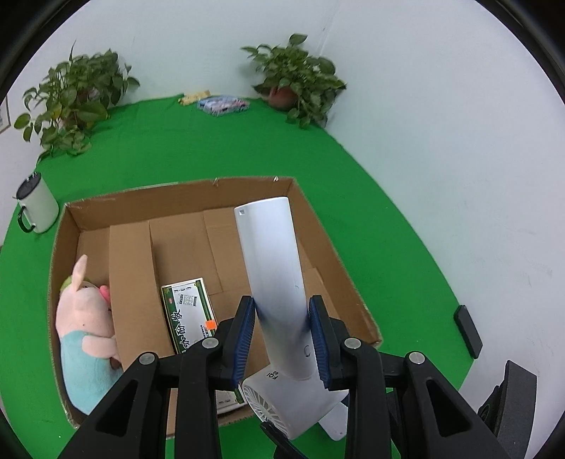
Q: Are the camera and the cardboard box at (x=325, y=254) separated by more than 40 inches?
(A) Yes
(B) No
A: (B)
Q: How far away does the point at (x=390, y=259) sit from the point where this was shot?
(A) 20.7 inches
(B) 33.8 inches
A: (A)
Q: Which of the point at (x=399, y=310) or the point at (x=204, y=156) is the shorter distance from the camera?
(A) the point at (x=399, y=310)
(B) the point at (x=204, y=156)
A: (A)
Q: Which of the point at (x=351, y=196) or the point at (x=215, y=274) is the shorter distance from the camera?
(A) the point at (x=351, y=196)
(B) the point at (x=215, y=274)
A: (B)
